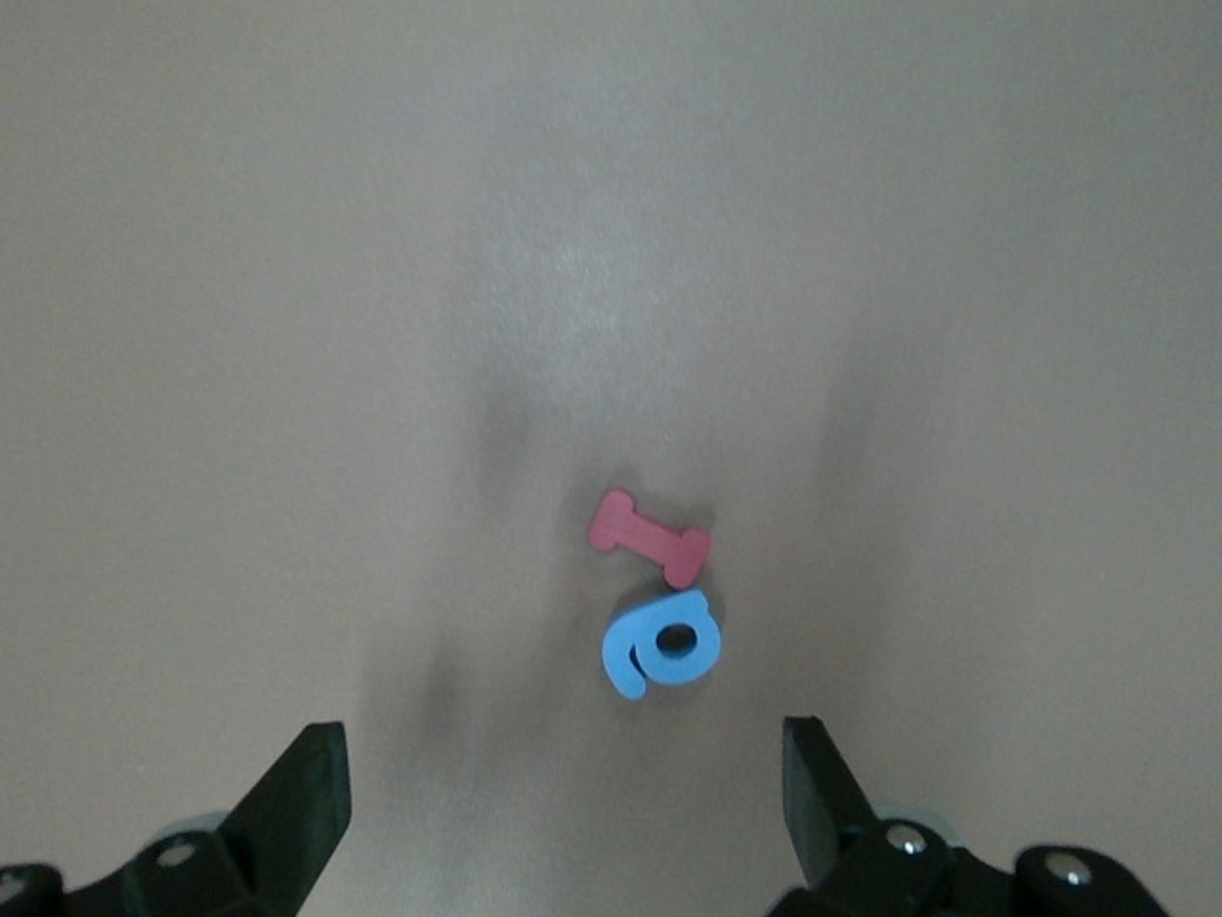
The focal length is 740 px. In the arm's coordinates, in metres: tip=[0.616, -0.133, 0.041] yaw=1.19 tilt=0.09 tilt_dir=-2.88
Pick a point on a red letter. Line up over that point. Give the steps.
Red letter: at (648, 535)
Going straight down, the gripper lands at: (585, 663)
Gap right in the image ≈ 0.018 m
Gap up in the image ≈ 0.038 m
Image right, in the arm's axes = (cos(yaw), sin(yaw)) = (cos(1.19), sin(1.19)) = (0.372, 0.928)
Image up, in the arm's axes = (-sin(yaw), cos(yaw)) = (-0.928, 0.372)
Move = gap right × image right + gap up × image up = 0.018 × (0.372, 0.928) + 0.038 × (-0.928, 0.372) = (-0.029, 0.031) m
Target = tip + move = (0.616, -0.133) + (-0.029, 0.031) = (0.587, -0.102) m
Length of the move = √((-0.029)² + 0.031²) = 0.042 m
Already lined up (within 0.02 m)? 0.042 ≥ 0.02, so no
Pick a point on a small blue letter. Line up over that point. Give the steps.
Small blue letter: at (663, 644)
Going straight down, the gripper lands at: (585, 663)
Gap right in the image ≈ 0.022 m
Gap up in the image ≈ 0.005 m
Image right, in the arm's axes = (cos(yaw), sin(yaw)) = (cos(1.19), sin(1.19)) = (0.372, 0.928)
Image up, in the arm's axes = (-sin(yaw), cos(yaw)) = (-0.928, 0.372)
Move = gap right × image right + gap up × image up = 0.022 × (0.372, 0.928) + 0.005 × (-0.928, 0.372) = (0.004, 0.022) m
Target = tip + move = (0.616, -0.133) + (0.004, 0.022) = (0.620, -0.111) m
Length of the move = √(0.004² + 0.022²) = 0.022 m
Already lined up (within 0.02 m)? 0.022 ≥ 0.02, so no
